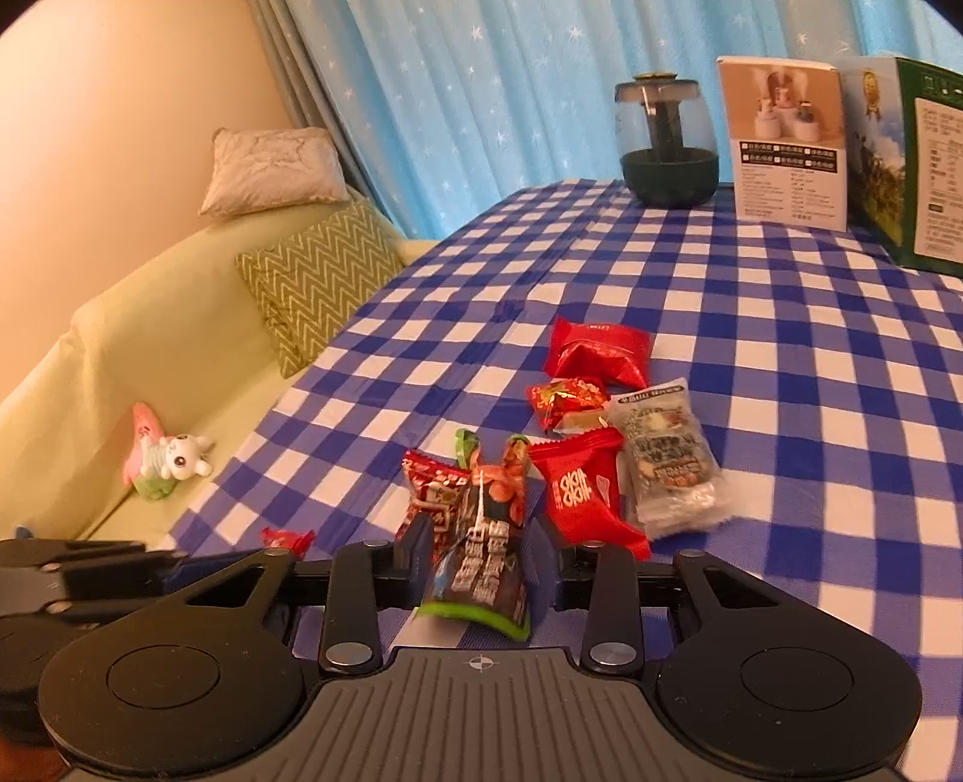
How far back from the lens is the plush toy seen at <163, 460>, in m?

0.889 meters.

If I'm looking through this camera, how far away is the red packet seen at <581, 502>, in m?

0.179 meters.

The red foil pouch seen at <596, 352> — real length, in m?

0.062 meters.

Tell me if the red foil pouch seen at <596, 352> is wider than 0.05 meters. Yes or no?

No.

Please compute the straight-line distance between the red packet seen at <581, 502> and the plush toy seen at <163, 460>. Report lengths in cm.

107.4 centimeters.

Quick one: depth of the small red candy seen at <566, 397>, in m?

0.245 meters.

